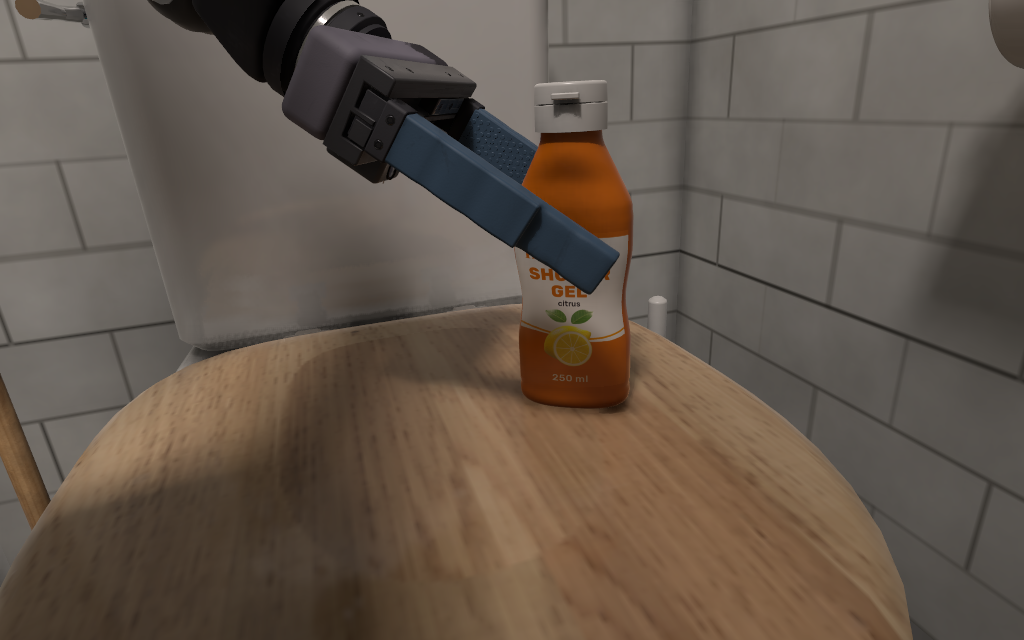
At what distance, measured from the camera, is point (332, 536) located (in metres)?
0.260

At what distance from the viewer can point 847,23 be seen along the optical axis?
1.916ft

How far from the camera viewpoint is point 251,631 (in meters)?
0.216

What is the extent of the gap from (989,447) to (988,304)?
12.7 cm

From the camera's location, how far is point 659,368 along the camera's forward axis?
407 mm

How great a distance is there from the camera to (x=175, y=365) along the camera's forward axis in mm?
744

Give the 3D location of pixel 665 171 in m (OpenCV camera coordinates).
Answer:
(0.228, -0.221, 0.873)

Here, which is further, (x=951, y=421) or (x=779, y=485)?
(x=951, y=421)

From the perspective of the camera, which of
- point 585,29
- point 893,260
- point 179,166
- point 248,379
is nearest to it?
point 248,379

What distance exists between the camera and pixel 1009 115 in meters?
0.462

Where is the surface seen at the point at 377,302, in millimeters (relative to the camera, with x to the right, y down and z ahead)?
(-142, -18, 619)

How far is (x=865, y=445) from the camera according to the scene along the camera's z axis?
643 millimetres

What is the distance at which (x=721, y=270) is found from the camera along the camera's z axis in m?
0.834

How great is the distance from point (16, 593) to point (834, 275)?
0.710 metres

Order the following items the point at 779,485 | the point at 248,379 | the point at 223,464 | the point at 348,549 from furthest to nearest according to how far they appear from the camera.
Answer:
1. the point at 248,379
2. the point at 223,464
3. the point at 779,485
4. the point at 348,549

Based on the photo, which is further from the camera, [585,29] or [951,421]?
[585,29]

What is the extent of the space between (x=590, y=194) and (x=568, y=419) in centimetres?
12.9

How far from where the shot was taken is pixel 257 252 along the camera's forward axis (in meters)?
0.566

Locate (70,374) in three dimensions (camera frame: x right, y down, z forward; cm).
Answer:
(-53.4, 6.6, 71.0)

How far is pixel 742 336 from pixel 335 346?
1.885 ft

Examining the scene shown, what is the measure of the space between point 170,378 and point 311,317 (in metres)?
0.178

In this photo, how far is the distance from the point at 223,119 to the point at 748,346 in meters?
0.680

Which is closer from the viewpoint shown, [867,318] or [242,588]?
[242,588]
